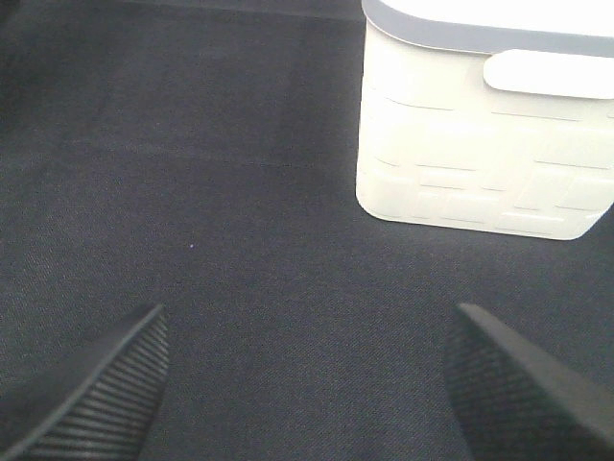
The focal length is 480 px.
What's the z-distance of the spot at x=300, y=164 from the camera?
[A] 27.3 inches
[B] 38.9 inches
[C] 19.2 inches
C

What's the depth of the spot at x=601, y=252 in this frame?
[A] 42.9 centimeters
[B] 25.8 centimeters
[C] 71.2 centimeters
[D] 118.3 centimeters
A

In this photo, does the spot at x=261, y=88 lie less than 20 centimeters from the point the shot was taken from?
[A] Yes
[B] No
B

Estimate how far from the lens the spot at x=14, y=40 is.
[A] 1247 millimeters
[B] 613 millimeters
B

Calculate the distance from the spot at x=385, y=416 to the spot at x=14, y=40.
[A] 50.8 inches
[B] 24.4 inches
B

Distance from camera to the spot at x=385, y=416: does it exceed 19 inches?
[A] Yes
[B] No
B

